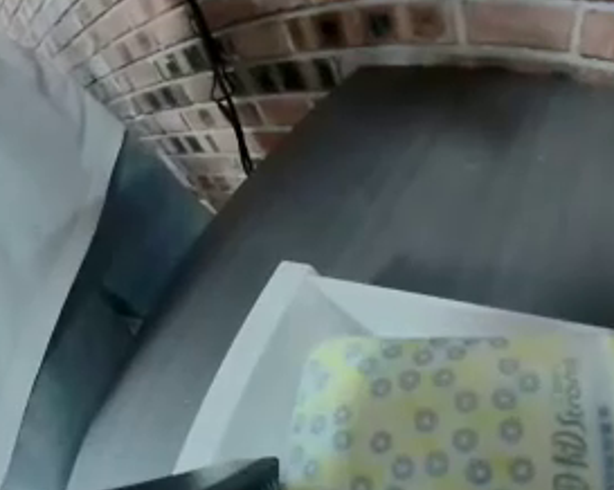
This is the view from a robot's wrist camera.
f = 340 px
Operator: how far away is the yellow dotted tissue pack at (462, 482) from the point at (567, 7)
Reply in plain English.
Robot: The 3D distance between the point at (567, 7) and the yellow dotted tissue pack at (462, 482) comes to 412 mm.
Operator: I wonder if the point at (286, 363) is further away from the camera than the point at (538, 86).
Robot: No.
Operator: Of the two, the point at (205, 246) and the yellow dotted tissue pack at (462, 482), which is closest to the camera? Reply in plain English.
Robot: Between the point at (205, 246) and the yellow dotted tissue pack at (462, 482), the one closer to the camera is the yellow dotted tissue pack at (462, 482).
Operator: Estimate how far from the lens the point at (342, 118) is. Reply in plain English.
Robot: From the lens, the point at (342, 118) is about 370 mm away.
